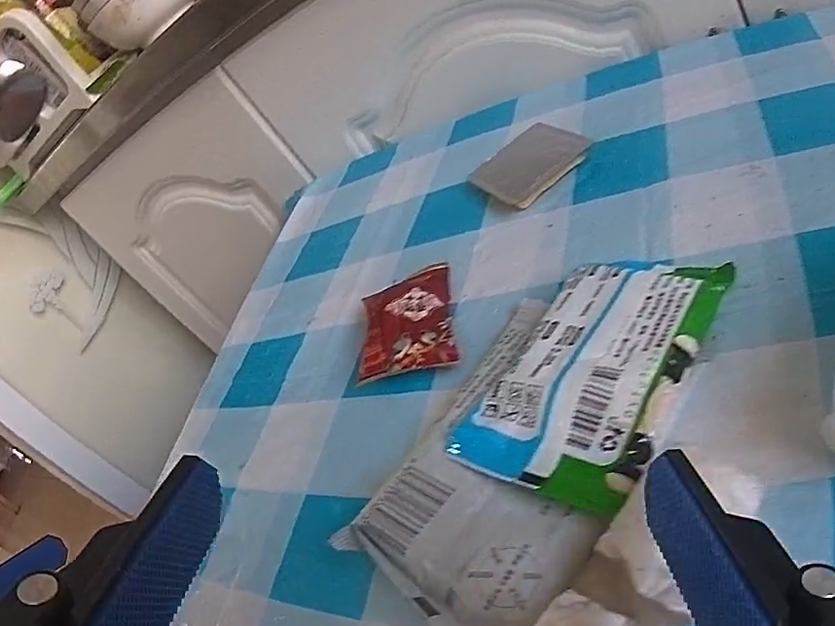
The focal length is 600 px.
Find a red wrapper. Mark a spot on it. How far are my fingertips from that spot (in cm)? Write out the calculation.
Where the fingertips would meet: pixel (443, 466), depth ~ 12.9 cm
Red wrapper: pixel (410, 335), depth ~ 29.1 cm
Ahead = object depth - fingertip depth = 29.1 - 12.9 = 16.2 cm
Right of the fingertips ~ -1.5 cm
Down from the fingertips ~ -2.0 cm
Straight-line distance = sqrt(ahead**2 + right**2 + down**2) = sqrt(16.2**2 + (-1.5)**2 + (-2.0)**2) = 16.4 cm
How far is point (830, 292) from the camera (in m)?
0.193
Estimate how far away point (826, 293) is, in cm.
19.5
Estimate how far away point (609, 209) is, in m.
0.295
